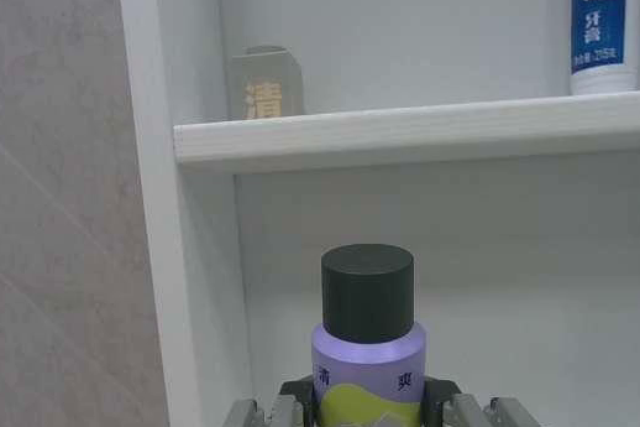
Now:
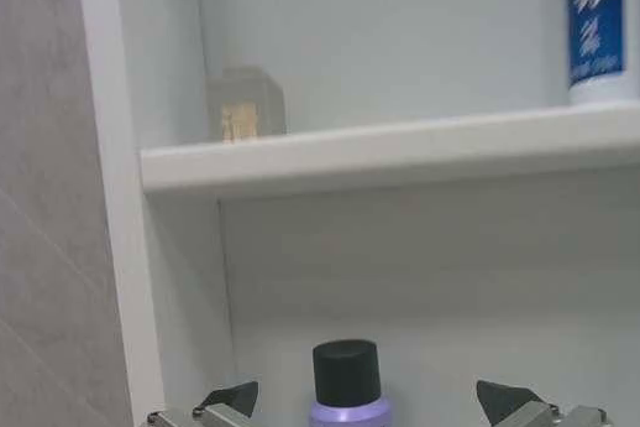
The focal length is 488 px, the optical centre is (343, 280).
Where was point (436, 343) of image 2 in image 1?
[440, 312]
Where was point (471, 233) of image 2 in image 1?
[474, 210]
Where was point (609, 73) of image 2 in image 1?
[609, 63]
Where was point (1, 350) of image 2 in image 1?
[15, 317]
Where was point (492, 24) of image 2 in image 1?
[501, 11]
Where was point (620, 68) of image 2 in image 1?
[620, 58]
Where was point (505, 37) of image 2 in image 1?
[513, 24]
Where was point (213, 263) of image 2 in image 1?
[230, 234]
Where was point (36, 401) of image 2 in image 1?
[50, 367]
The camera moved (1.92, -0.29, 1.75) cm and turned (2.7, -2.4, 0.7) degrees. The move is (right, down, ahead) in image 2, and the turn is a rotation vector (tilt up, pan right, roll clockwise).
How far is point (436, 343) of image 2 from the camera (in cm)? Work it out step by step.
Same point in image 1: (440, 312)
Lens distortion: small
Without the rotation = (440, 312) rotated by (-2.7, 2.4, -0.7) degrees = (462, 334)
Parallax in x = 462 - 436 = 26 px
Pixels from centre = 462 - 343 = 119 px
Depth = (focal length · move right - pixels from centre · move ahead) / parallax = (488 · 1.92 - 119 · 1.75) / 26 = (936.96 - 208.25) / 26 = 728.71 / 26 = 28.0 cm
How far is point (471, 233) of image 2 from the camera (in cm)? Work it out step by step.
Same point in image 1: (474, 210)
Lens distortion: small
Without the rotation = (474, 210) rotated by (-2.7, 2.4, -0.7) degrees = (495, 231)
Parallax in x = 495 - 471 = 24 px
Pixels from centre = 495 - 343 = 152 px
Depth = (focal length · move right - pixels from centre · move ahead) / parallax = (488 · 1.92 - 152 · 1.75) / 24 = (936.96 - 266) / 24 = 670.96 / 24 = 28.0 cm
